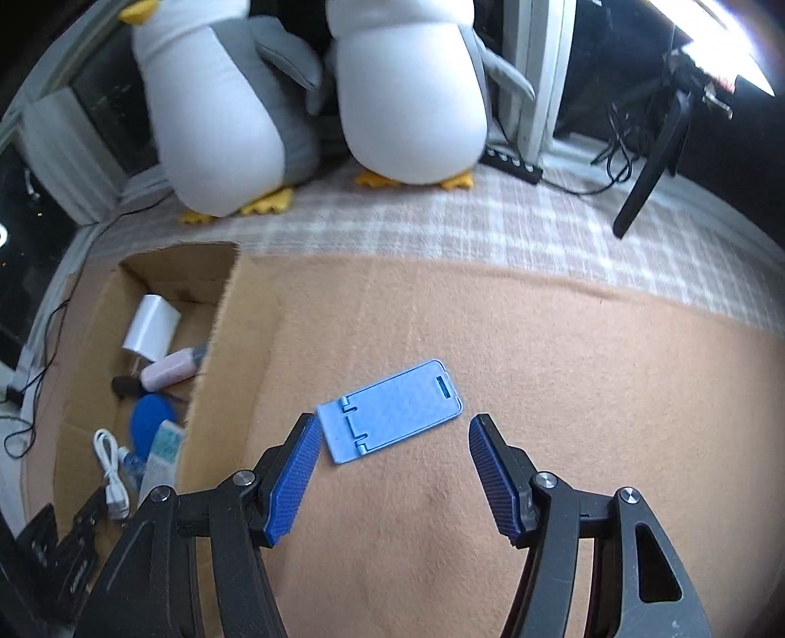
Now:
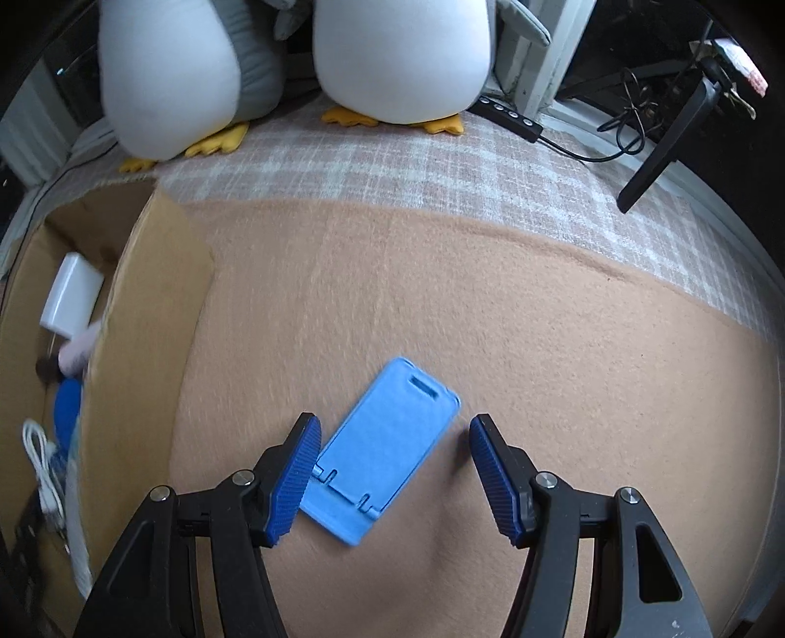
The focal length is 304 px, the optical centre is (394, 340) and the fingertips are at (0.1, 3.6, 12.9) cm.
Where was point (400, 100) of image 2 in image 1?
[416, 164]
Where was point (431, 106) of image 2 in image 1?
[442, 167]
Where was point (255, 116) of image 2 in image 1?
[299, 180]
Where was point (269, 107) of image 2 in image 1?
[310, 172]
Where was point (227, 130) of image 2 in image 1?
[277, 192]
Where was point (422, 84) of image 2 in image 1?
[432, 149]
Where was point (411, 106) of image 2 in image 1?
[427, 168]
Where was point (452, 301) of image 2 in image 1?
[465, 331]
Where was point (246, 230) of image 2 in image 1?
[303, 280]
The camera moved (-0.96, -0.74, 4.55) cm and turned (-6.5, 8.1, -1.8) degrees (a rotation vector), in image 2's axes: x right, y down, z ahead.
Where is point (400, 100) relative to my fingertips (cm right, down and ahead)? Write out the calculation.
In image 1: (416, 164)
Lens distortion: too large to triangulate
Depth ≈ 15.0 cm
Right of the camera ≈ 0.4 cm
Down from the camera ≈ -15.4 cm
Offset = (right, down, depth) - fingertips = (0.4, -15.4, 15.0) - (0.1, 3.6, 12.9) = (0.3, -19.0, 2.1) cm
Between the fingers? no
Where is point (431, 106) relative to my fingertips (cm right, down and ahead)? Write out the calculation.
In image 1: (442, 167)
Lens distortion: large, but it has little effect on this depth
Without the rotation = (442, 167) rotated by (6.5, -8.1, 1.8) degrees = (407, 122)
Disparity in x = 407 - 431 = -24 px
Pixels from centre = 407 - 394 = 13 px
Depth = (focal length · move right - pixels from centre · move ahead) / disparity = (304 · (-0.96) - 13 · 4.55) / (-24) = (-291.84 - 59.15) / (-24) = -350.99 / (-24) = 14.6 cm
Right of the camera ≈ 2.3 cm
Down from the camera ≈ -14.6 cm
Offset = (right, down, depth) - fingertips = (2.3, -14.6, 14.6) - (0.1, 3.6, 12.9) = (2.2, -18.2, 1.7) cm
Between the fingers? no
